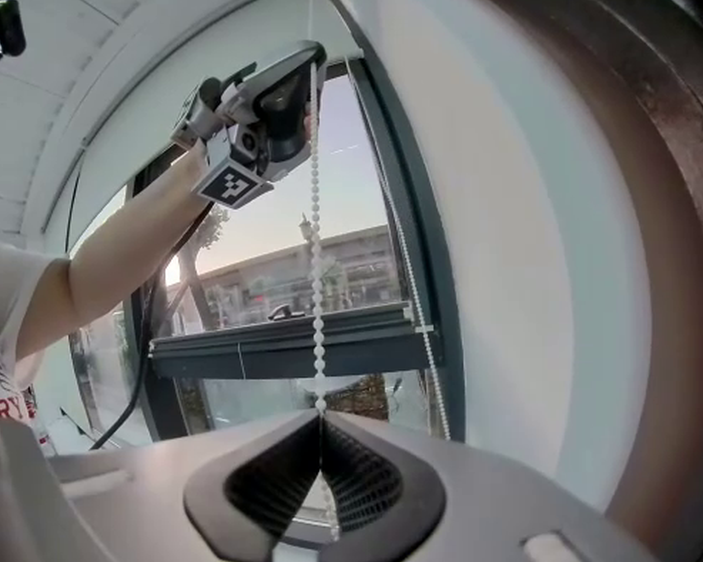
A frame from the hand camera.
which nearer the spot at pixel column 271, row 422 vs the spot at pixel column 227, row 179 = spot at pixel column 271, row 422
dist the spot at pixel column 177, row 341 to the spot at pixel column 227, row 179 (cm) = 58
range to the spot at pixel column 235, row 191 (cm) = 20
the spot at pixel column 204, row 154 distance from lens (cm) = 18
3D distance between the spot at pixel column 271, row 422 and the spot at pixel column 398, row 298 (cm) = 39
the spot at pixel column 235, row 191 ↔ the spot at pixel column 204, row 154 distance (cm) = 5
